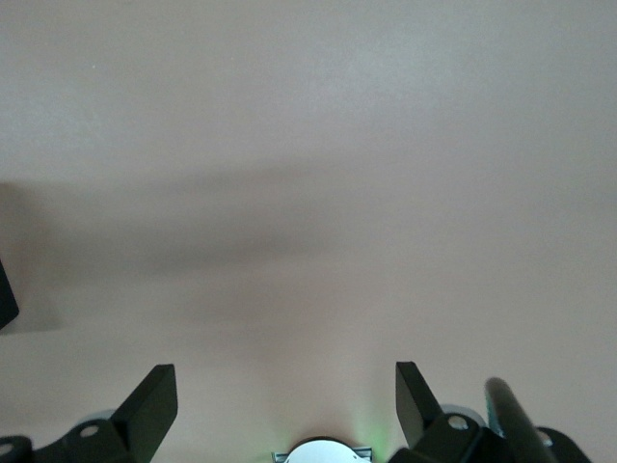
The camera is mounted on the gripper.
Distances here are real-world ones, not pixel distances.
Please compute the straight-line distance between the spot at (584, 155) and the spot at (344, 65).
roughly 362 millimetres
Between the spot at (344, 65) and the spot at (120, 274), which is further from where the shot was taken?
the spot at (120, 274)
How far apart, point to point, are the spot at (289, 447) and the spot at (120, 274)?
roughly 444 millimetres
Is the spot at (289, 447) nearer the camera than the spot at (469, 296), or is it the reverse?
the spot at (469, 296)
